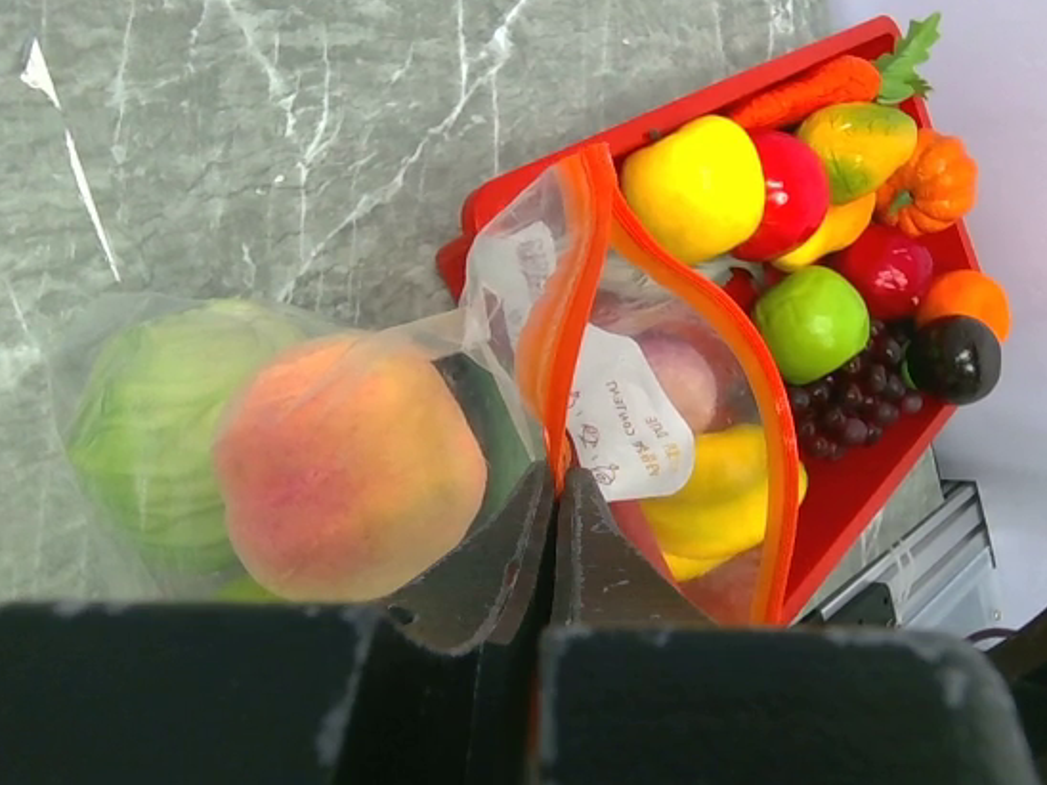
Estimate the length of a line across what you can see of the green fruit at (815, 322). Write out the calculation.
Actual span ≈ 7.1 cm
Edges: (791, 274), (838, 368)
Apparent span = sqrt((838 - 791)^2 + (368 - 274)^2) = 105 px
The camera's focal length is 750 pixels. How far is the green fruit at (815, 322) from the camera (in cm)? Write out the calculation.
Depth = focal length * actual span / apparent span = 750 * 7.1 / 105 = 50.7 cm
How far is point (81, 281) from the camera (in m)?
0.30
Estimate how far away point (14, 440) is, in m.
0.28
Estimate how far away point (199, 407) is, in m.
0.25
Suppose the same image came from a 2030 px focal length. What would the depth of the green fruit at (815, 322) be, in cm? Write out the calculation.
Depth = focal length * actual span / apparent span = 2030 * 7.1 / 105 = 137.3 cm
